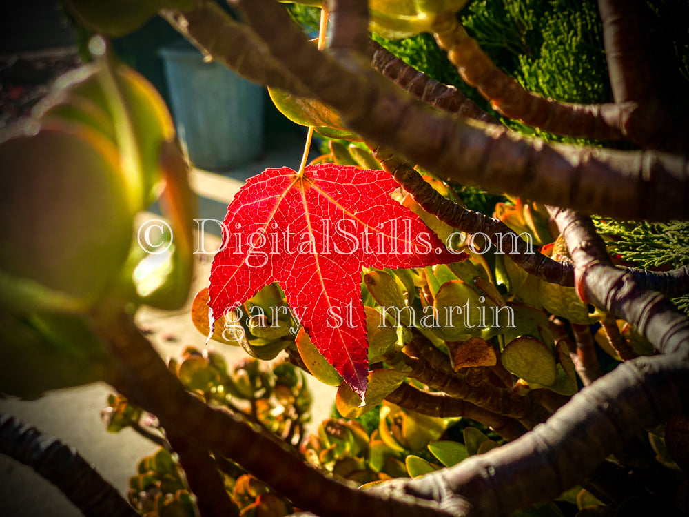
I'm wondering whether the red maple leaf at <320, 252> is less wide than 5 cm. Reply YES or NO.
NO
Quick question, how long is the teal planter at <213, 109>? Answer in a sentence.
The true length of the teal planter at <213, 109>, not its pixel size, is 41.0 cm.
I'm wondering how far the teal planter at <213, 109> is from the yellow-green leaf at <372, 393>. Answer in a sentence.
The distance separating the yellow-green leaf at <372, 393> and the teal planter at <213, 109> is roughly 173.2 cm.
